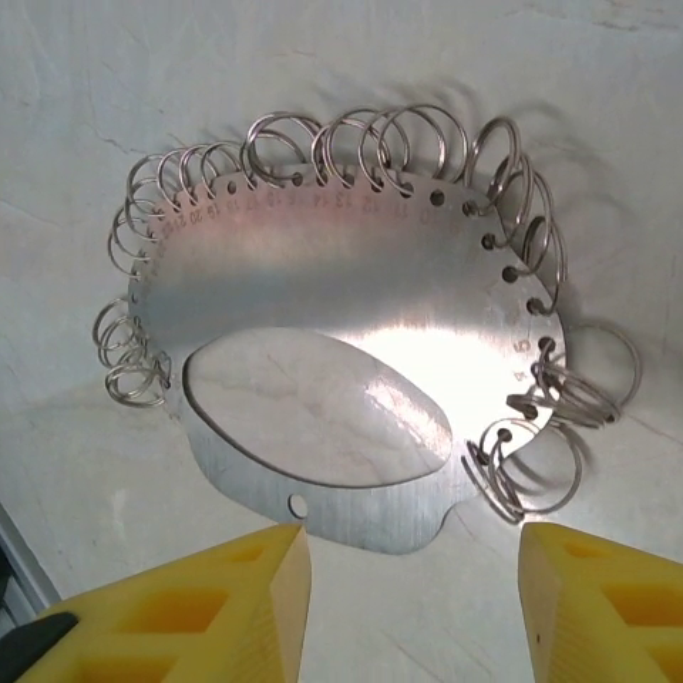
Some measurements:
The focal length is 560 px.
[request] gripper-frame offset to the silver plate @ (383, 271)?
[reply] Left by 0.8 cm, up by 2.0 cm and forward by 8.7 cm
